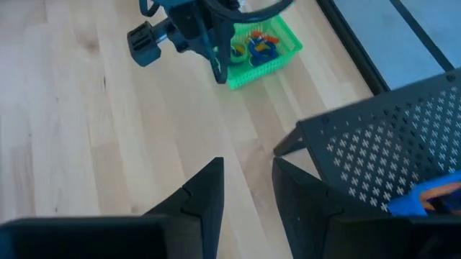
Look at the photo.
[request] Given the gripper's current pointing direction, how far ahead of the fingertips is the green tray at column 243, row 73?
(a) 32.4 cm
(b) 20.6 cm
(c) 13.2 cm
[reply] a
